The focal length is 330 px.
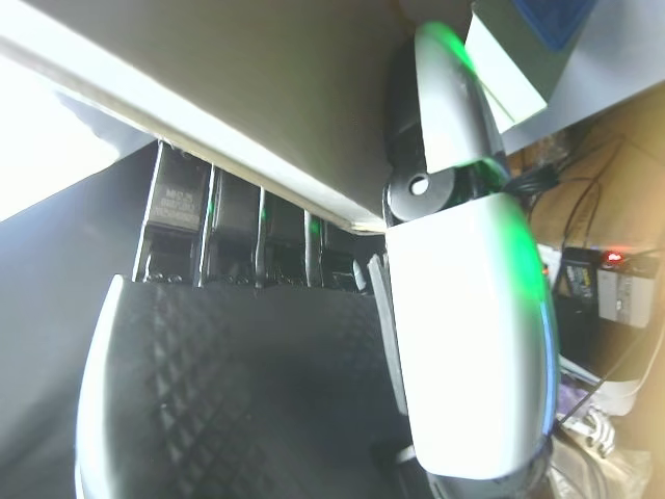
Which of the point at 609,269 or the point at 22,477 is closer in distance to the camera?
the point at 22,477

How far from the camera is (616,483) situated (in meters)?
0.827

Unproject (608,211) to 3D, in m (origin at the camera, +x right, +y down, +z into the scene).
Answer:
(0.567, -0.117, 0.654)

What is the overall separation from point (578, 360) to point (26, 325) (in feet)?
3.601

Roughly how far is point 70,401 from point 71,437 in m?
0.059

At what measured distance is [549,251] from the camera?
0.735 metres

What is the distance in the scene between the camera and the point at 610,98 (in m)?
0.412

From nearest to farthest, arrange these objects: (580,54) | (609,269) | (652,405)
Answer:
(580,54), (609,269), (652,405)

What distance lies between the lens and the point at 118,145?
403 mm

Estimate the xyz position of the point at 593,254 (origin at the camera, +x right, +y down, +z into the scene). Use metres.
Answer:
(0.522, -0.028, 0.641)

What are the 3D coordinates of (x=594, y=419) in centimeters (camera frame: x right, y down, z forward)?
(68.1, 39.5, 81.9)

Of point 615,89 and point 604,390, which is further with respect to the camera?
point 604,390

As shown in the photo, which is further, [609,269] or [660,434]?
[660,434]

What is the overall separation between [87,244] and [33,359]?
7.02 inches

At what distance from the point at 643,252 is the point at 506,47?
571 millimetres

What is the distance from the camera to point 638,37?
34.3cm

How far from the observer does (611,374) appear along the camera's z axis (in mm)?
753

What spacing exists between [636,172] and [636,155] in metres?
0.045

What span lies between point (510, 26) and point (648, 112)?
0.717 metres

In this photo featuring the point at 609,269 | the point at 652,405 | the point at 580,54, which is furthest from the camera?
the point at 652,405

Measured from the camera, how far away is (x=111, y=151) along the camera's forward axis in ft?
1.319

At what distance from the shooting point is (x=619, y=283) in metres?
0.610

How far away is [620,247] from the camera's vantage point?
601 mm
